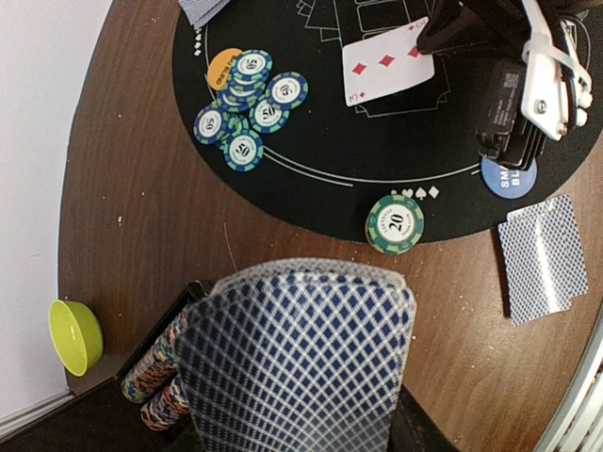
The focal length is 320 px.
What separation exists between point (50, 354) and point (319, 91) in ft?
2.060

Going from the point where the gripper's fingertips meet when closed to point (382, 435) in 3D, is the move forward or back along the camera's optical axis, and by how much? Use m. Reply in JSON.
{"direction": "back", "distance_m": 0.028}

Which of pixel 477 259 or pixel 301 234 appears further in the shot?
pixel 301 234

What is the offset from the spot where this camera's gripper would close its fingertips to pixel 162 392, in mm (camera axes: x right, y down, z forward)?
(-165, 122, 203)

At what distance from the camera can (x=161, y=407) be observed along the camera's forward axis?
0.952 ft

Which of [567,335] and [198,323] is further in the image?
[567,335]

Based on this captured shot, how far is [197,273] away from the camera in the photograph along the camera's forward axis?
0.314m

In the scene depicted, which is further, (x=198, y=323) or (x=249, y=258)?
(x=249, y=258)

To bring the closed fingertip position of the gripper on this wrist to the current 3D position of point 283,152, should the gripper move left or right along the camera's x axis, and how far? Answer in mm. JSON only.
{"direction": "left", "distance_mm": 25}

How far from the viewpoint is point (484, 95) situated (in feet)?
0.714

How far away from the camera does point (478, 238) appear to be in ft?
0.754

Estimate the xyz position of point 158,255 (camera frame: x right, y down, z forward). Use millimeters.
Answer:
(-172, 23, 331)

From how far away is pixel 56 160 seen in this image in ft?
1.259

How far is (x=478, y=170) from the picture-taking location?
0.736 ft

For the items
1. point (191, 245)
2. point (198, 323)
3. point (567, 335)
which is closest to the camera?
point (198, 323)

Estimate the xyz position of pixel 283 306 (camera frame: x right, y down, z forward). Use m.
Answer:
(-0.006, 0.016, 0.069)

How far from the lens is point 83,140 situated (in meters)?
0.377

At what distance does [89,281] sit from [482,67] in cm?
54.1

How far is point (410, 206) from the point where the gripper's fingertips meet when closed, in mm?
157

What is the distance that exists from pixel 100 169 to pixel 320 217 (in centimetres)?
32.0

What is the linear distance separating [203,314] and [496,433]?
1.017 ft

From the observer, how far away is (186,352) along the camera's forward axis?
65mm

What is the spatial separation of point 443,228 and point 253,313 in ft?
0.677

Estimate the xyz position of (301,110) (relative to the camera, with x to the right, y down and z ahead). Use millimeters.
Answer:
(-9, -111, 267)

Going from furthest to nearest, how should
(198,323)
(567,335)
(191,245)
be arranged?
(191,245) > (567,335) > (198,323)

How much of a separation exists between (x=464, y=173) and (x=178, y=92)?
0.304m

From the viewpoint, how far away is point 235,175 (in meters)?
0.291
